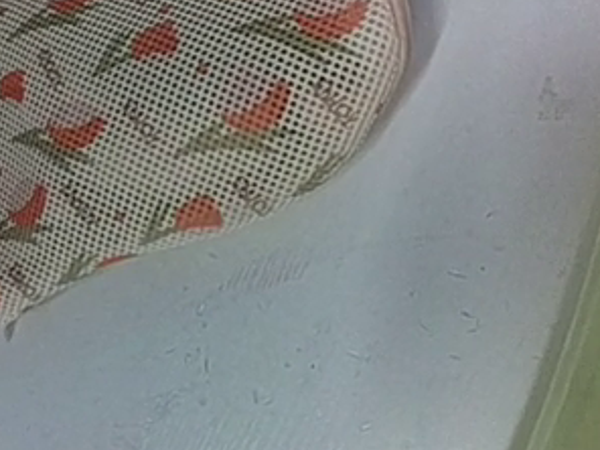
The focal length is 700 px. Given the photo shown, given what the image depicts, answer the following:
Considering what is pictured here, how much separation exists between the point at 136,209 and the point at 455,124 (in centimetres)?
14.4

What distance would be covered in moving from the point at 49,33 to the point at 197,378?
17.5 centimetres

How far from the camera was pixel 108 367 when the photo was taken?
33.0cm

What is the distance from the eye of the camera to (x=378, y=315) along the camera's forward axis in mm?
298

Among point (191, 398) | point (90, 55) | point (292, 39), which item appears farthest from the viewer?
point (191, 398)

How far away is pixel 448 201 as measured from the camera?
11.76 inches

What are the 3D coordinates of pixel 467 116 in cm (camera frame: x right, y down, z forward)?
(7.5, -4.8, 30.3)

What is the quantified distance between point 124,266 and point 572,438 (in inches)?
8.79

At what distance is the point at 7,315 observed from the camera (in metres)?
0.309

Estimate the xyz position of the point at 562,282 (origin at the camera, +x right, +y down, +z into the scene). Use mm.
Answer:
(110, 24, 278)

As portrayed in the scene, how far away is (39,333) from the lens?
0.346 meters

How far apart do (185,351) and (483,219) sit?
0.149 meters

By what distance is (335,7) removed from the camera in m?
0.254

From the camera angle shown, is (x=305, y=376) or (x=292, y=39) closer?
(x=292, y=39)

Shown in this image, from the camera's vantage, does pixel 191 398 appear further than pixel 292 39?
Yes

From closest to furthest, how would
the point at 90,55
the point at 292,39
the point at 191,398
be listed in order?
the point at 292,39
the point at 90,55
the point at 191,398

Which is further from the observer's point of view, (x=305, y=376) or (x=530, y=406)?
(x=305, y=376)

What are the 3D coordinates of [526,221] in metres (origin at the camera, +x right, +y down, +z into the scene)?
(0.097, -0.001, 0.288)

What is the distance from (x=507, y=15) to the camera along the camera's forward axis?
12.05 inches

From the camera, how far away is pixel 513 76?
11.83 inches

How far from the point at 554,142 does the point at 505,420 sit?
0.120 metres

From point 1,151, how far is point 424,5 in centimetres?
21.5

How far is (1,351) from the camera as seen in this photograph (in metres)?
0.352
